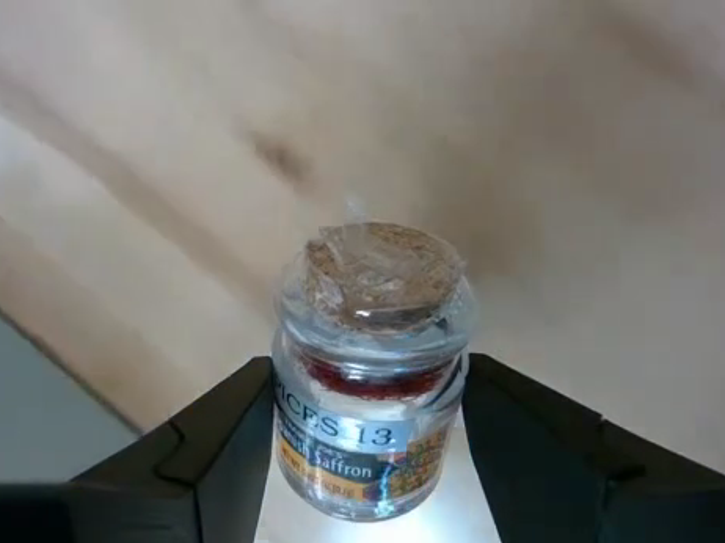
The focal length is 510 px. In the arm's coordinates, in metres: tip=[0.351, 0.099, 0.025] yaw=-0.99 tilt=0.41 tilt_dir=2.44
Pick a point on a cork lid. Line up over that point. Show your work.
Cork lid: at (383, 272)
Spot straight below the gripper: (370, 375)
Error right in the image ≈ 0.003 m
Error up in the image ≈ 0.027 m
Image right, in the arm's axes = (cos(yaw), sin(yaw)) = (cos(-0.99), sin(-0.99)) = (0.549, -0.836)
Image up, in the arm's axes = (-sin(yaw), cos(yaw)) = (0.836, 0.549)
Move = error right × image right + error up × image up = 0.003 × (0.549, -0.836) + 0.027 × (0.836, 0.549) = (0.024, 0.012) m
New position = tip + move = (0.351, 0.099) + (0.024, 0.012) = (0.375, 0.111) m
Length of the move = √(0.024² + 0.012²) = 0.027 m
Lined up before the move (within 0.02 m)? 0.027 ≥ 0.02, so no
